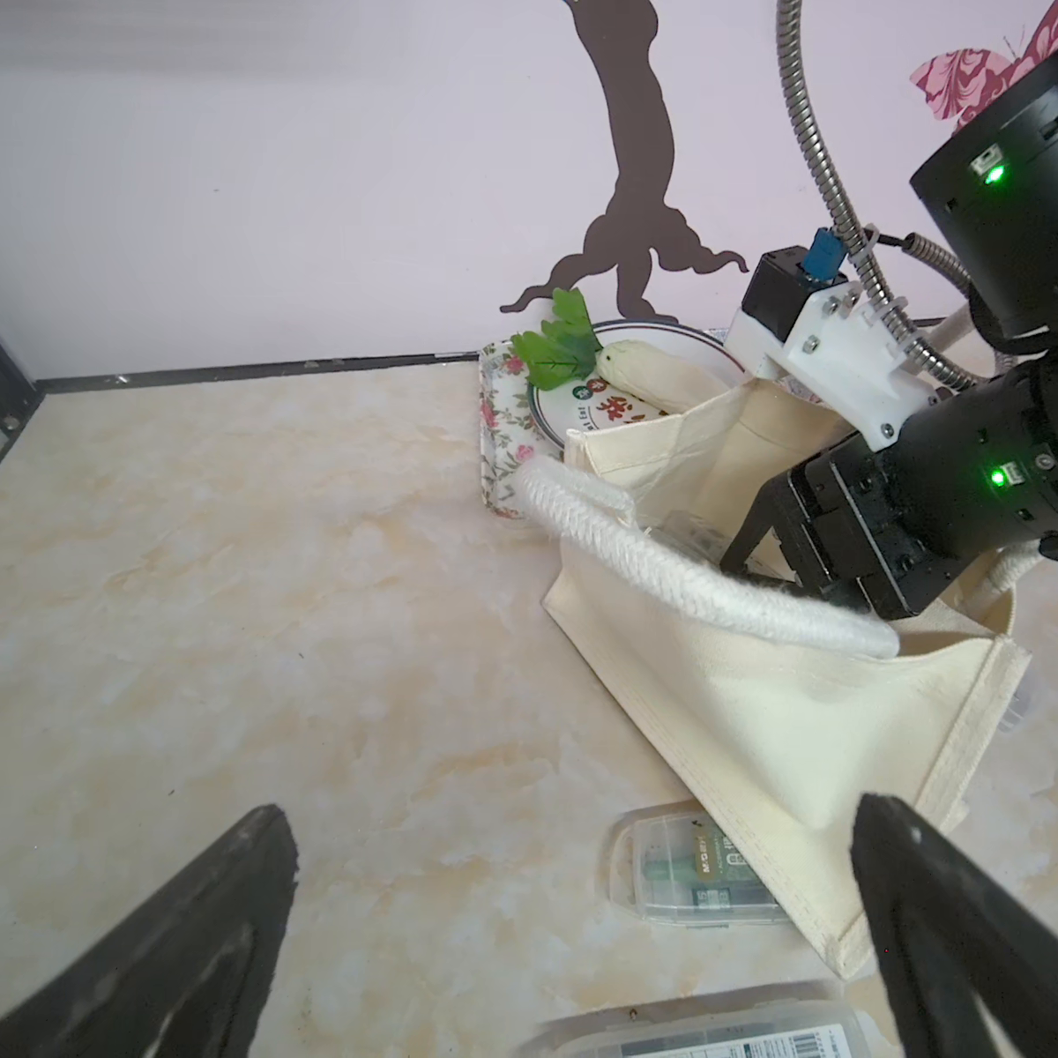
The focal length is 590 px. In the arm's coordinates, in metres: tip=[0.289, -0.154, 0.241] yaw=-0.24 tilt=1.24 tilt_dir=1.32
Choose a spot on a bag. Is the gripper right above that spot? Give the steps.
Bag: at (793, 723)
Spot straight below the gripper: (555, 1021)
Error right in the image ≈ 0.094 m
Error up in the image ≈ 0.076 m
Image right, in the arm's axes = (cos(yaw), sin(yaw)) = (cos(-0.24), sin(-0.24)) = (0.971, -0.238)
Image up, in the arm's axes = (-sin(yaw), cos(yaw)) = (0.238, 0.971)
Move = error right × image right + error up × image up = 0.094 × (0.971, -0.238) + 0.076 × (0.238, 0.971) = (0.109, 0.051) m
New position = tip + move = (0.289, -0.154) + (0.109, 0.051) = (0.398, -0.103) m
Length of the move = √(0.109² + 0.051²) = 0.120 m
Lined up (within 0.02 m)? 0.120 ≥ 0.02, so no
